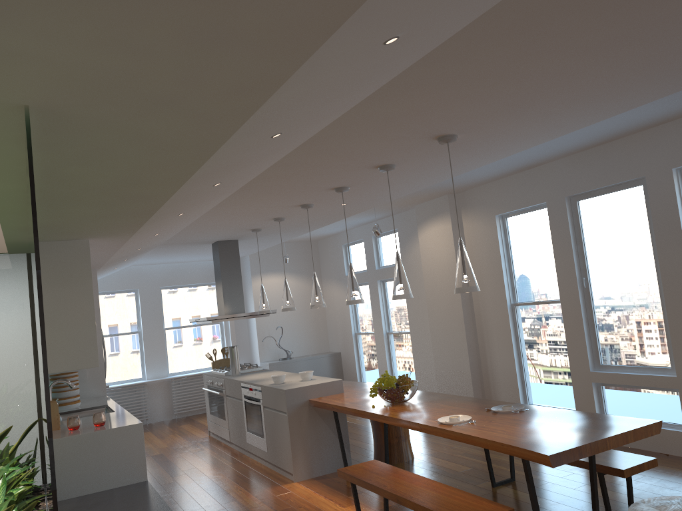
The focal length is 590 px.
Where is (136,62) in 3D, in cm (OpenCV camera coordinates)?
(-56, -52, 160)

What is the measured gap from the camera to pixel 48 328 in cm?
436

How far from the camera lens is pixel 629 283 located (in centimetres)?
524

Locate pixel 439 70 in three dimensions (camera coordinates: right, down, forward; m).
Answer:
(0.43, -0.81, 2.60)

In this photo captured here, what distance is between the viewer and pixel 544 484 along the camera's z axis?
4.54 m

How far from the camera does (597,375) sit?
5506mm

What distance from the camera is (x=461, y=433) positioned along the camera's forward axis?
3.54 meters

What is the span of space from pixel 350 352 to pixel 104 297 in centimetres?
407

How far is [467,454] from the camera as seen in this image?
18.4ft

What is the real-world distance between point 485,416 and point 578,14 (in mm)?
2608

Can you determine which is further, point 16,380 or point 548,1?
point 16,380

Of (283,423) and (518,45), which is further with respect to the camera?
(283,423)

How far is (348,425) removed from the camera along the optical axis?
753 cm

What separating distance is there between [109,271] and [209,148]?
21.4ft

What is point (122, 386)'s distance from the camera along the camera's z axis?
29.9 ft

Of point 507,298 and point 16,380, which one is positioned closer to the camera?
point 16,380

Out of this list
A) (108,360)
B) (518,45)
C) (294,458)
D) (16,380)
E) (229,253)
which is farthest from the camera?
(108,360)

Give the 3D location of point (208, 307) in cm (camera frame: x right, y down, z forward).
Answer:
(-229, 90, 1021)

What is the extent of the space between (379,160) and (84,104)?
2550 millimetres

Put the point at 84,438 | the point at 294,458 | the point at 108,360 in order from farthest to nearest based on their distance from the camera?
the point at 108,360
the point at 294,458
the point at 84,438

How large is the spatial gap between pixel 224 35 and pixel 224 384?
606cm

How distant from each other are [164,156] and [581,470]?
4.12 m

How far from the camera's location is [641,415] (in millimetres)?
5219
